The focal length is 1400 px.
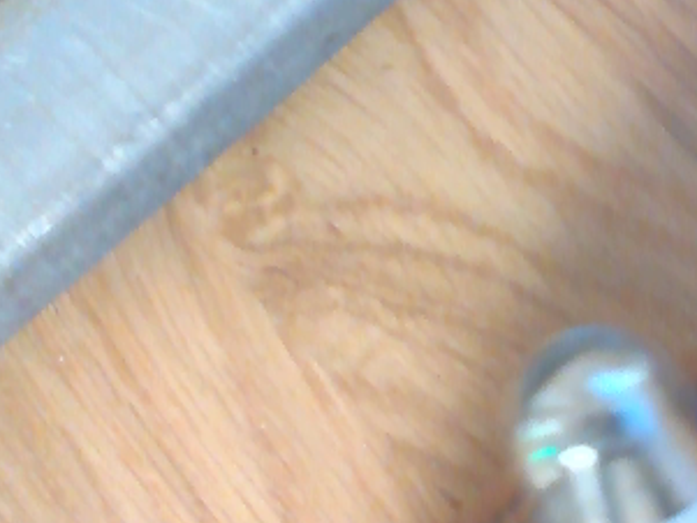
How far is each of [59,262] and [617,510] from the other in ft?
0.236

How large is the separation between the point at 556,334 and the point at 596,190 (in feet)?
0.058

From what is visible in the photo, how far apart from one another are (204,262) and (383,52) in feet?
0.103

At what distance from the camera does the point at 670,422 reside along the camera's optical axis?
9.6cm

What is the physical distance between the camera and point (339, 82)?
161 millimetres

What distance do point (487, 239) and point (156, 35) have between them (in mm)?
44

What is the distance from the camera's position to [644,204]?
16.4 centimetres

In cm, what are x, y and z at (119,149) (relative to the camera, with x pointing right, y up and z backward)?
(-2.3, 1.1, -14.6)

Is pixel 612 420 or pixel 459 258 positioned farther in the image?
pixel 459 258

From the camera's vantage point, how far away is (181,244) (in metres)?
0.160

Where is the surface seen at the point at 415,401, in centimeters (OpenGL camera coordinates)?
(0.8, -1.6, -16.3)

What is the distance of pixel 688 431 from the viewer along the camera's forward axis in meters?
0.097

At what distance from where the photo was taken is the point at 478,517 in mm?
111

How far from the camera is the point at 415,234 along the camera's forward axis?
16.2 cm

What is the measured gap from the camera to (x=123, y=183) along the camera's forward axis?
0.147 metres

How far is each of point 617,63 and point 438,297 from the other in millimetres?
35

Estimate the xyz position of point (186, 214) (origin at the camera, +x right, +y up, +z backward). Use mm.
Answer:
(-18, 5, -160)

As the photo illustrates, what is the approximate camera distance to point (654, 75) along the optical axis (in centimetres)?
16.4

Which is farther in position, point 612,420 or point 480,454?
point 480,454

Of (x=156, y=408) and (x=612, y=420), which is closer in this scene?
(x=612, y=420)
